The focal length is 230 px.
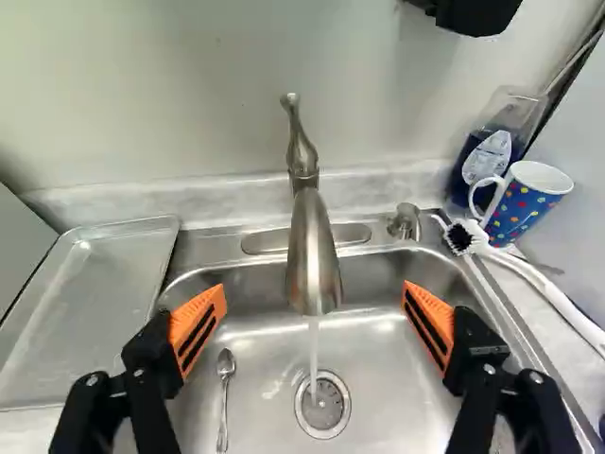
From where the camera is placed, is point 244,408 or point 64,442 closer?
point 64,442

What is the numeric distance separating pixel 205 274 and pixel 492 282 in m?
0.515

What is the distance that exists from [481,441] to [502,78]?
0.525 metres

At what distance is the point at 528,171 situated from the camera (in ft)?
1.214

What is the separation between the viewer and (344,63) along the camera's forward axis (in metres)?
0.337

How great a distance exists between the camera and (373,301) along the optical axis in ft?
1.756

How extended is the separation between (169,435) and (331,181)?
43.5cm

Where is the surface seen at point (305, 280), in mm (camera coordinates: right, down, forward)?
(-4, 36, 182)

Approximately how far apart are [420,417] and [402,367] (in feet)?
0.290

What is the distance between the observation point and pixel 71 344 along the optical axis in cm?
32.1

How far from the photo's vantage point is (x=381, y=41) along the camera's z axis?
322 millimetres

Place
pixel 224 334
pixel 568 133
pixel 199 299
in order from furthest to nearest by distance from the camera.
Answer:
pixel 224 334
pixel 568 133
pixel 199 299

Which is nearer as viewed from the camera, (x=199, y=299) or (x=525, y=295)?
(x=199, y=299)

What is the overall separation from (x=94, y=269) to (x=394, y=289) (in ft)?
1.994

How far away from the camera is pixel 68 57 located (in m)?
0.283

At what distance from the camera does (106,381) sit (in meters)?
0.102

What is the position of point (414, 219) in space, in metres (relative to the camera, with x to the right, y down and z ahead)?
(0.179, -0.028, 0.391)

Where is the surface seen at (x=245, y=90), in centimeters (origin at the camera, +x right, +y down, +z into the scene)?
(-10.2, -22.4, 34.6)

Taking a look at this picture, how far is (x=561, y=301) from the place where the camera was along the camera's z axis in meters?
0.341

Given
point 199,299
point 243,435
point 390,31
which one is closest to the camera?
point 199,299

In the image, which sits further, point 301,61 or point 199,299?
point 301,61

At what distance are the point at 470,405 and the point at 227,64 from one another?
0.429 meters

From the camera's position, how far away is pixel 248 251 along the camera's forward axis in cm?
43.8
